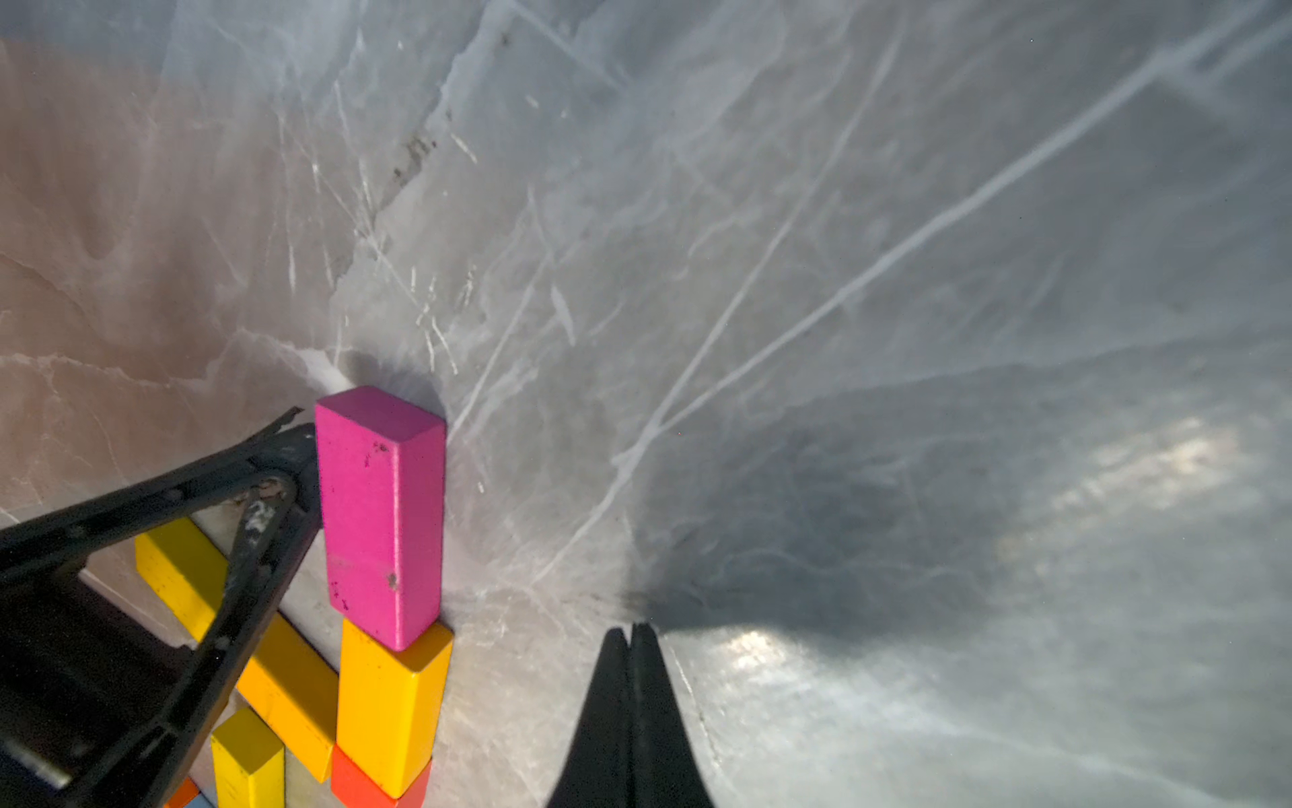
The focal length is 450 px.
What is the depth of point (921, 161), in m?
0.062
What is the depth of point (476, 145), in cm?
8.9
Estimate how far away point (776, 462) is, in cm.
8.1
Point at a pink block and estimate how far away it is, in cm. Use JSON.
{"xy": [379, 439], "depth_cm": 10.3}
